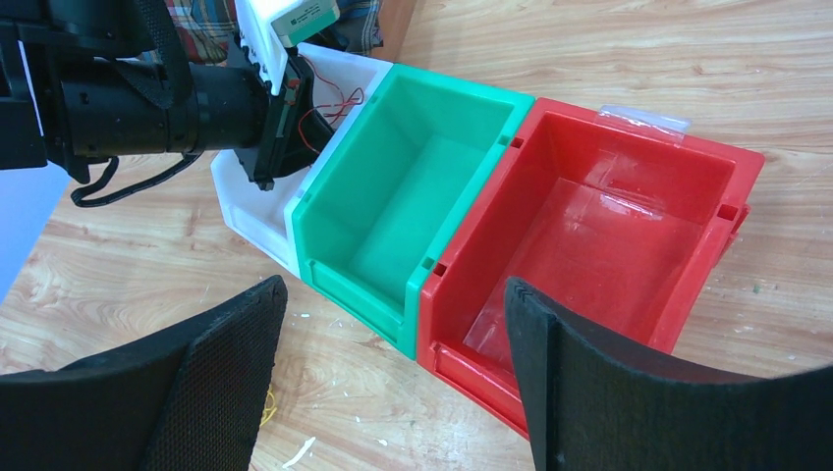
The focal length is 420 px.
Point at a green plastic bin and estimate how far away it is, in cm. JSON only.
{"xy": [389, 198], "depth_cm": 36.8}
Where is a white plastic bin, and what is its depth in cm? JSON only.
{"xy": [258, 210], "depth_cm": 39.9}
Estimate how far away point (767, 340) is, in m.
0.232
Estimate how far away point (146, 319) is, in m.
0.448
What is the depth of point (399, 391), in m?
0.306
